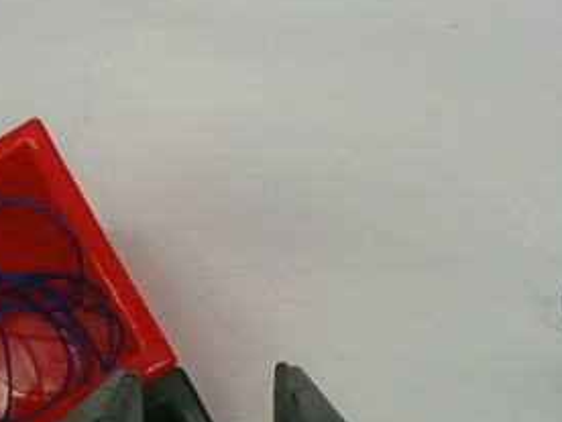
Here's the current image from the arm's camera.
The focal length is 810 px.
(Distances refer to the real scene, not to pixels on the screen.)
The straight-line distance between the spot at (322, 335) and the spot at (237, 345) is 1.5 in.
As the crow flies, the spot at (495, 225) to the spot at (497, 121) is 2.1 in.
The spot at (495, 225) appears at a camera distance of 14.5 in.
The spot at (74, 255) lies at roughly 14.0 in from the camera.
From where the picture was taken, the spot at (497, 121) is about 15.4 in away.
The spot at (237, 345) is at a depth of 14.0 in.
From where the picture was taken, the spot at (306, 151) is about 15.5 in away.
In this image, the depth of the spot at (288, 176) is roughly 15.3 in.
